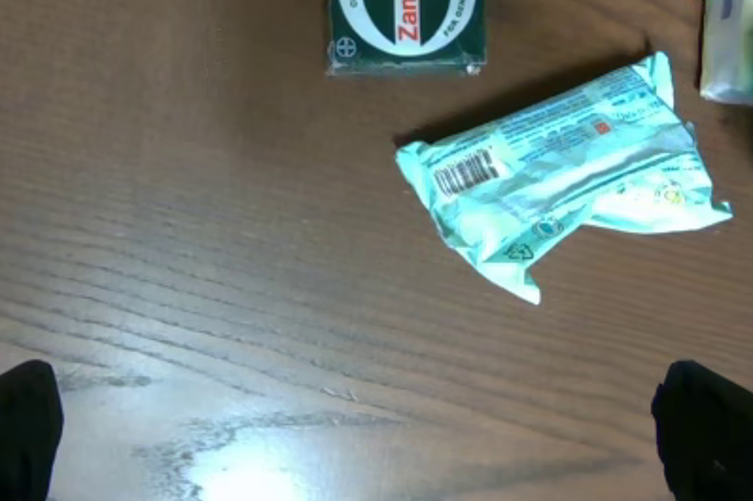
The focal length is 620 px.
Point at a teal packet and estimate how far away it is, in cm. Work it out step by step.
Pixel: (587, 159)
Opposite edges: (442, 236), (692, 133)
Span in pixels = sqrt((692 - 442)**2 + (236 - 133)**2) = 270 px
Physical span ~ 10.8 cm
Depth = focal length * physical span / span in pixels = 620 * 10.8 / 270 = 24.8 cm
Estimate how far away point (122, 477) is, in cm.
25.3
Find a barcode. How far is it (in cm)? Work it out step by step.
Pixel: (473, 171)
Opposite edges: (438, 185), (492, 162)
Span in pixels = sqrt((492 - 438)**2 + (185 - 162)**2) = 59 px
Physical span ~ 2.3 cm
Depth = focal length * physical span / span in pixels = 620 * 2.3 / 59 = 24.2 cm
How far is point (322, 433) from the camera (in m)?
0.264
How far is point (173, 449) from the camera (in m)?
0.255
